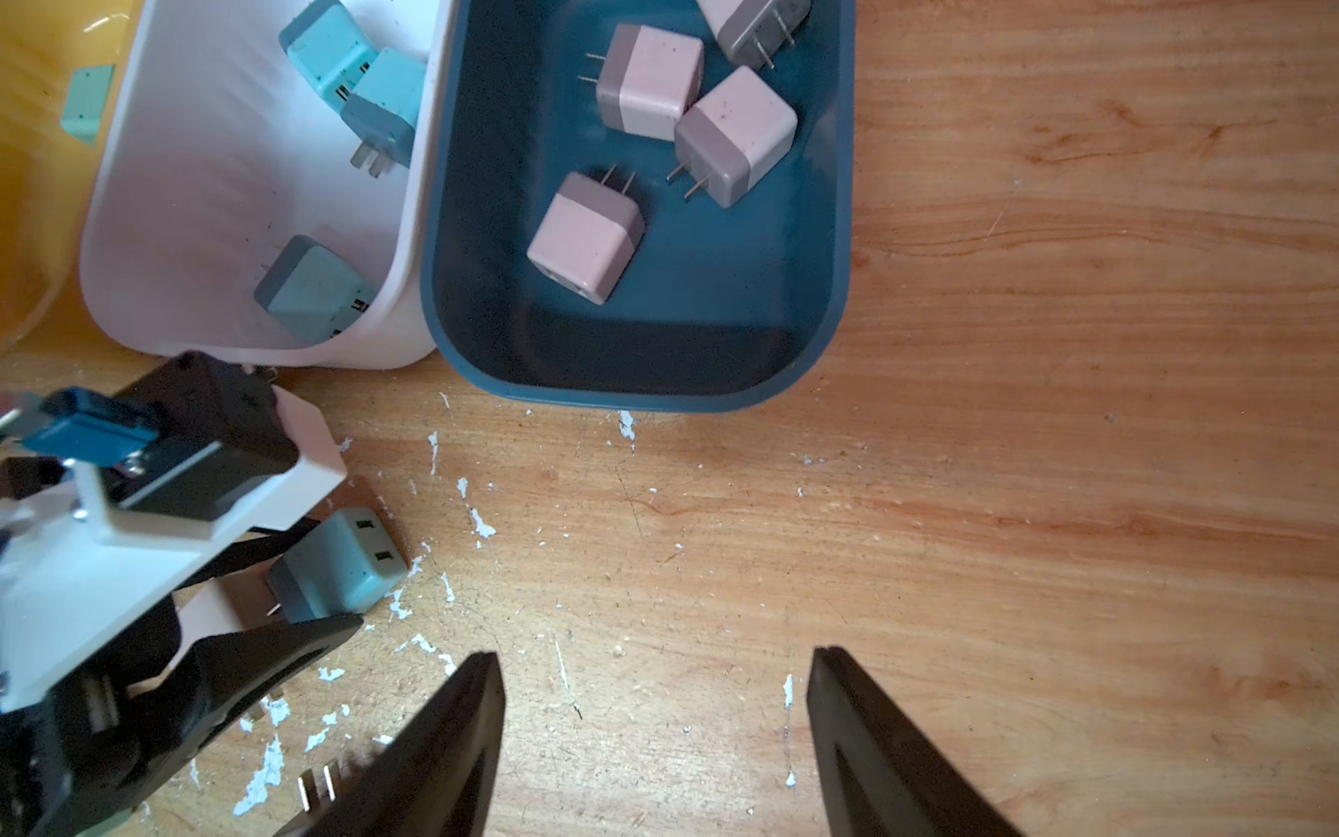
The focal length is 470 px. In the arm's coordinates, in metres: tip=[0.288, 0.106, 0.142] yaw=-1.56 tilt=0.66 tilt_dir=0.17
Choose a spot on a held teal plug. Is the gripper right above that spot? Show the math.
Held teal plug: at (341, 569)
Spot straight below the gripper: (690, 577)
Offset right in the image ≈ -0.159 m
Offset up in the image ≈ 0.002 m
Image right, in the arm's axes = (cos(yaw), sin(yaw)) = (cos(-1.56), sin(-1.56)) = (0.011, -1.000)
Image up, in the arm's axes = (-sin(yaw), cos(yaw)) = (1.000, 0.011)
Move = offset right × image right + offset up × image up = -0.159 × (0.011, -1.000) + 0.002 × (1.000, 0.011) = (0.000, 0.159) m
Target = tip + move = (0.288, 0.106) + (0.000, 0.159) = (0.288, 0.265) m
Distance to move = √(0.000² + 0.159²) = 0.159 m
Lined up (within 0.02 m)? 0.159 ≥ 0.02, so no
